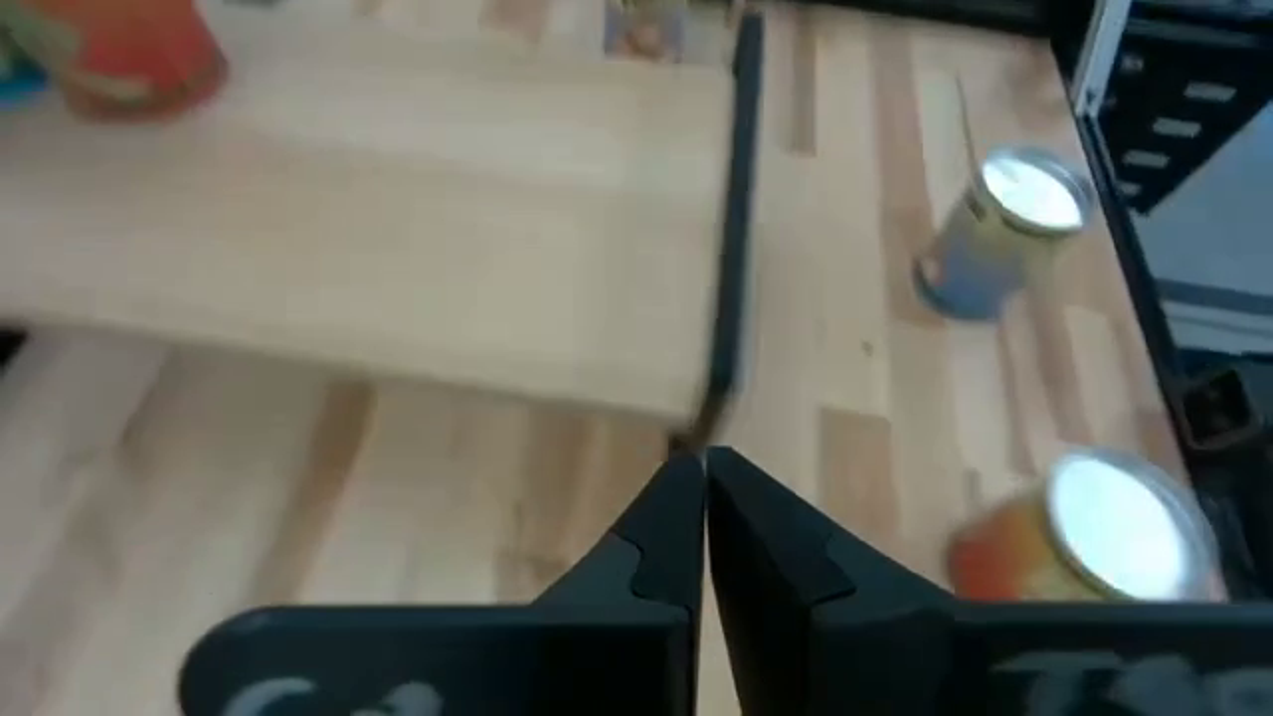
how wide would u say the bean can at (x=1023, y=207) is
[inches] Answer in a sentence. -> The breadth of the bean can at (x=1023, y=207) is about 2.6 inches.
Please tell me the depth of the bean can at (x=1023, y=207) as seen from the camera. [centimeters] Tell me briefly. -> The depth of the bean can at (x=1023, y=207) is 37.2 centimeters.
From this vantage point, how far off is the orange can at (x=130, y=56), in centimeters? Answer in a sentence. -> The distance from the camera to the orange can at (x=130, y=56) is 25.7 centimeters.
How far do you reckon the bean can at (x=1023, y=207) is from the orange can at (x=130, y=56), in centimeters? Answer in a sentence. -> The Euclidean distance from the bean can at (x=1023, y=207) to the orange can at (x=130, y=56) measures 44.5 centimeters.
